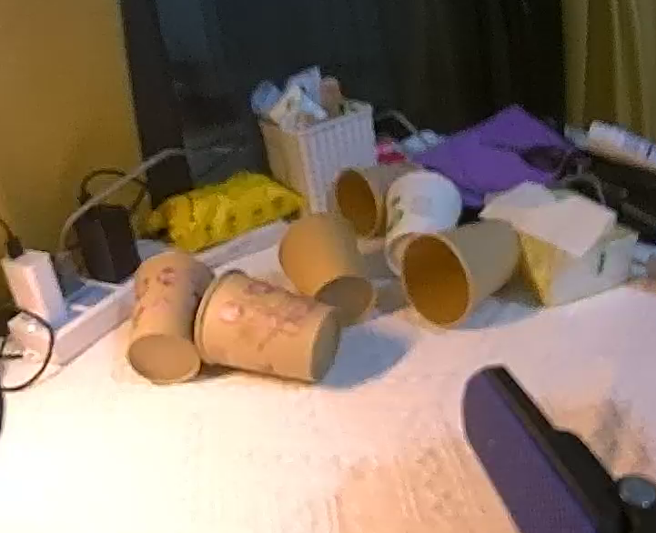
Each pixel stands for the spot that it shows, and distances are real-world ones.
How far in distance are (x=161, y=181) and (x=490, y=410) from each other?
536 mm

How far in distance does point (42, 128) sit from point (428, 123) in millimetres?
900

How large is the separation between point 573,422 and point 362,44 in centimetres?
78.5

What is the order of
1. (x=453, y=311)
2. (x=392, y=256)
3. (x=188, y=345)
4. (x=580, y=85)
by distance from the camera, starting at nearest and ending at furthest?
(x=188, y=345) → (x=453, y=311) → (x=392, y=256) → (x=580, y=85)

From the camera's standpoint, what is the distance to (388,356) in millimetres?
401

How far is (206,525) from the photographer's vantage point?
0.915ft

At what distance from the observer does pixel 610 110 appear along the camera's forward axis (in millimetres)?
1030

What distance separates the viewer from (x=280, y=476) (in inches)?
12.21

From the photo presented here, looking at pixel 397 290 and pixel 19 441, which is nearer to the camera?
pixel 19 441

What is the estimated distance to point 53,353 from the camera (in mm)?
417

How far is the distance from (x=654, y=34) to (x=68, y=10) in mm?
1092

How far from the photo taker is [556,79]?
1.076 meters

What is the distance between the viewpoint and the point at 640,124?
1.020m

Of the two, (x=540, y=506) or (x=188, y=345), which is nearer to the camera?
(x=540, y=506)

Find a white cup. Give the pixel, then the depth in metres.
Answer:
[422,204], 0.475 metres

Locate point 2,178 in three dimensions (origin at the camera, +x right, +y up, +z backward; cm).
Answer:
(-28.2, 7.4, -42.3)

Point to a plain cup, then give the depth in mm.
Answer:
[327,263], 427 mm

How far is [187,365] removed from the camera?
388 millimetres

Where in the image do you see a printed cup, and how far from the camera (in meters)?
[267, 326], 0.365 meters

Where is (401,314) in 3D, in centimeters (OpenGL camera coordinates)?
(6.0, -3.8, -44.5)
